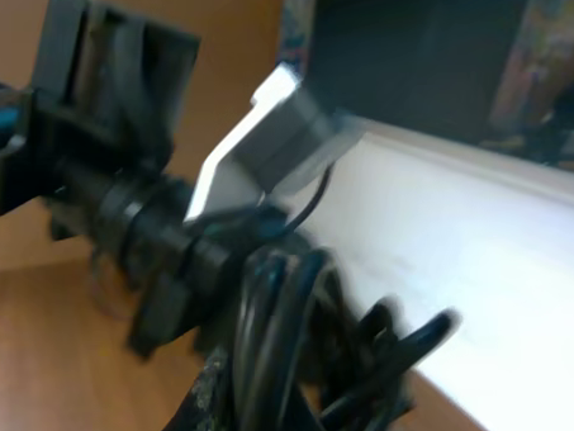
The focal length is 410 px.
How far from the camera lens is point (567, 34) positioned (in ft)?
2.059

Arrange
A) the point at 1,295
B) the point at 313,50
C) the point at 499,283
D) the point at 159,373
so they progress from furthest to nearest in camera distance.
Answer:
the point at 313,50, the point at 1,295, the point at 159,373, the point at 499,283

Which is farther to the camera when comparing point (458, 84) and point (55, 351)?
point (458, 84)

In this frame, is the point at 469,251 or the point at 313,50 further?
the point at 313,50

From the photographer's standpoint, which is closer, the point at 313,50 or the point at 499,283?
the point at 499,283

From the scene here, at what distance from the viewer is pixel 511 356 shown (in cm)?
60.6

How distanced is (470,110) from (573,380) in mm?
440

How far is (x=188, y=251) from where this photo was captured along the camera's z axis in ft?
0.515

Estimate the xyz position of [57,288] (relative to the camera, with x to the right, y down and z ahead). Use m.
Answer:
(-0.486, 0.155, 0.831)

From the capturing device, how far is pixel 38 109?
7.56 inches

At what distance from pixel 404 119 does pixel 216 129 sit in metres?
0.442

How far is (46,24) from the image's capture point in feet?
0.608

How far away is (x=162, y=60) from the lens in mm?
191

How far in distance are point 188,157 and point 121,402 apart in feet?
1.930

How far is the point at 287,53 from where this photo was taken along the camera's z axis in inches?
41.69

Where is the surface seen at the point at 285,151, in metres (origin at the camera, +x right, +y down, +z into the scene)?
(-0.001, -0.025, 0.162)

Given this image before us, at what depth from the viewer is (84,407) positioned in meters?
0.572

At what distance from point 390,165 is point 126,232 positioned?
64.1 cm

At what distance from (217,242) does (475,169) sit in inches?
22.13

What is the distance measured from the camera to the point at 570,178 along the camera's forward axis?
0.550 m

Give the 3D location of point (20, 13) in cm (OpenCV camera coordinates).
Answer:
(-48.1, -36.7, 70.1)

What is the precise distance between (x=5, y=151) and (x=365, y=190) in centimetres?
69.8

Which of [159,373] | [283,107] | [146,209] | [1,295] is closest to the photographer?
[283,107]
